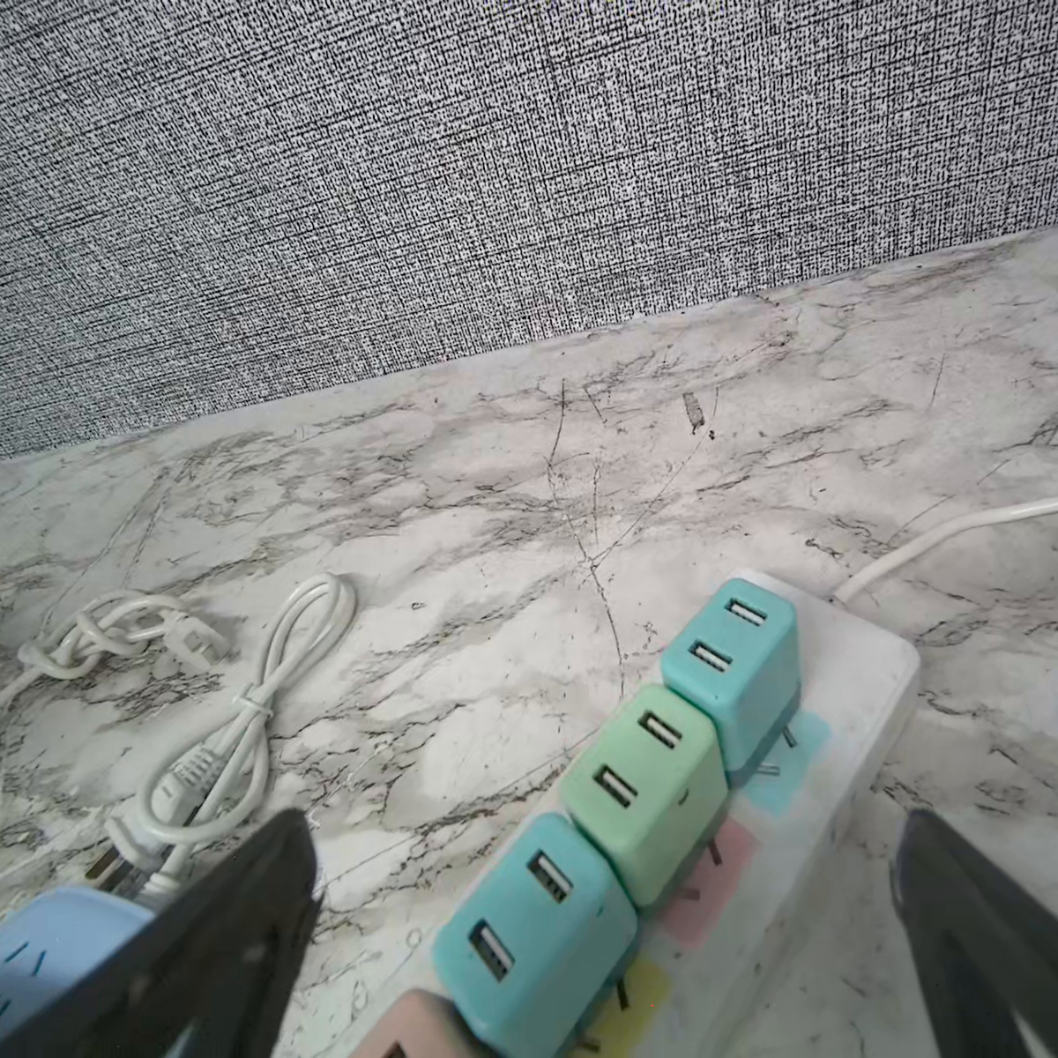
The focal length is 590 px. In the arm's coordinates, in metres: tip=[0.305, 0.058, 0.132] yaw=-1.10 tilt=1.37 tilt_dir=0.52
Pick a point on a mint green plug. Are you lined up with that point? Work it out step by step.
Mint green plug: at (644, 787)
Going straight down, the gripper lands at: (711, 1023)
Error right in the picture ≈ -0.005 m
Error up in the picture ≈ 0.035 m
Picture right, in the arm's axes = (cos(yaw), sin(yaw)) = (cos(-1.10), sin(-1.10)) = (0.454, -0.891)
Picture up, in the arm's axes = (-sin(yaw), cos(yaw)) = (0.891, 0.454)
Move = error right · picture right + error up · picture up = -0.005 · (0.454, -0.891) + 0.035 · (0.891, 0.454) = (0.029, 0.020) m
Goal = tip + move = (0.305, 0.058) + (0.029, 0.020) = (0.334, 0.078) m
Distance to move = √(0.029² + 0.020²) = 0.035 m
Lined up (within 0.02 m)? 0.035 ≥ 0.02, so no
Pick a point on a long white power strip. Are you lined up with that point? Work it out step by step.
Long white power strip: at (726, 927)
Going straight down, the gripper lands at: (711, 1023)
Error right in the picture ≈ 0.007 m
Error up in the picture ≈ 0.019 m
Picture right, in the arm's axes = (cos(yaw), sin(yaw)) = (cos(-1.10), sin(-1.10)) = (0.454, -0.891)
Picture up, in the arm's axes = (-sin(yaw), cos(yaw)) = (0.891, 0.454)
Move = error right · picture right + error up · picture up = 0.007 · (0.454, -0.891) + 0.019 · (0.891, 0.454) = (0.020, 0.002) m
Goal = tip + move = (0.305, 0.058) + (0.020, 0.002) = (0.325, 0.060) m
Distance to move = √(0.020² + 0.002²) = 0.02010 m
Lined up (within 0.02 m)? 0.02010 ≥ 0.02, so no
